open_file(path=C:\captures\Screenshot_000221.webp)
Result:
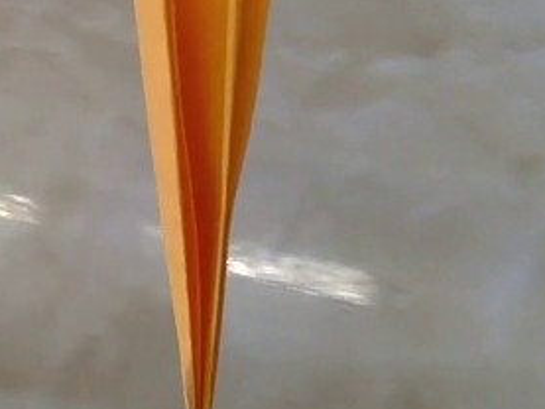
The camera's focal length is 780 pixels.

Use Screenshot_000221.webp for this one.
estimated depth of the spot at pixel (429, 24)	25 centimeters
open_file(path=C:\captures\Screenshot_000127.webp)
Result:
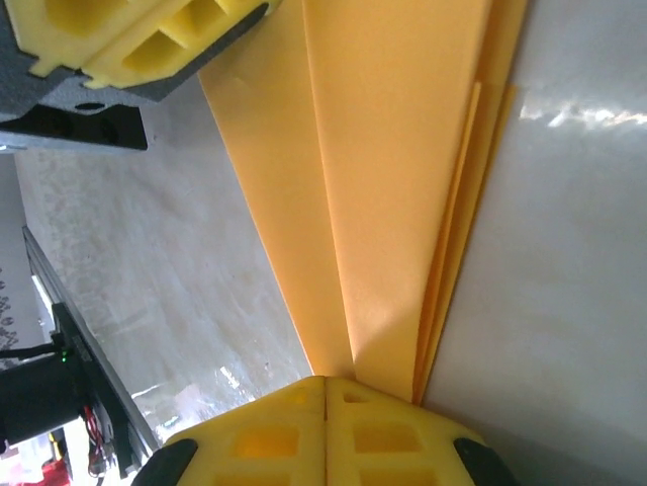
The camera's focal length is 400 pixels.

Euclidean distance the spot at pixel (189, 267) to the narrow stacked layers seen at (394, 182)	10 centimeters
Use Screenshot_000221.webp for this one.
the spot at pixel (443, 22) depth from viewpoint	25 centimeters
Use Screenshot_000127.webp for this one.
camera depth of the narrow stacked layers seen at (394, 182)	7 centimeters
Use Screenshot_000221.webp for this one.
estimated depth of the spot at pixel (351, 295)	24 centimeters
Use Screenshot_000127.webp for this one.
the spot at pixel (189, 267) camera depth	15 centimeters
